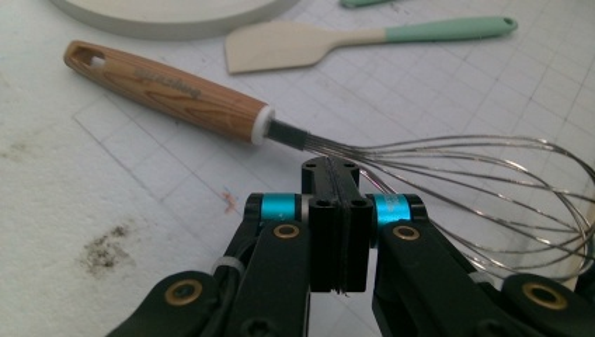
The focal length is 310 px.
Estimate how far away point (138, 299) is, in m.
0.123
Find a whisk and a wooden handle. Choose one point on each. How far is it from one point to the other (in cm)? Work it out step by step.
Whisk: pixel (498, 205), depth ≈ 15.8 cm
Wooden handle: pixel (164, 87), depth ≈ 15.1 cm
Difference in the image plane ≈ 18.1 cm
Depth difference = 15.8 - 15.1 = 0.7 cm
Total distance = √(difference in the image plane² + depth difference²) = √(18.1² + 0.7²) = 18.1 cm
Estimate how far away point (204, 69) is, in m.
0.181
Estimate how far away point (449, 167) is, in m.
0.166
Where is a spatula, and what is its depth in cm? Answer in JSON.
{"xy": [275, 45], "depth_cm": 18.9}
